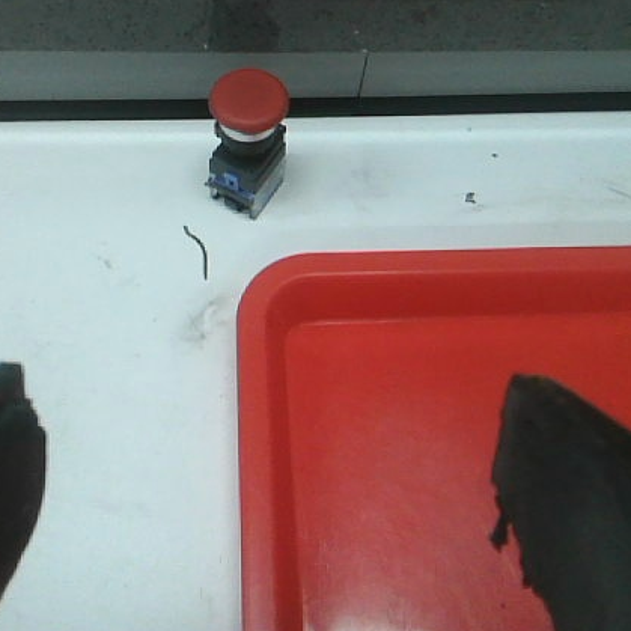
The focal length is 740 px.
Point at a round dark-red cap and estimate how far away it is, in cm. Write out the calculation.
Location: (250, 98)
Edge pixels: (210, 100), (288, 100)
Apparent size = 288 − 210 = 78 px
Real size ≈ 3.7 cm
Distance from the camera = focal length × real size ÷ apparent size = 740 × 3.7 ÷ 78 = 35.1 cm
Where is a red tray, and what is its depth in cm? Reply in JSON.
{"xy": [377, 357], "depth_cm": 36.1}
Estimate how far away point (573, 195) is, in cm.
41.8
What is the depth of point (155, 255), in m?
0.39
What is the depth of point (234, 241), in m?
0.40
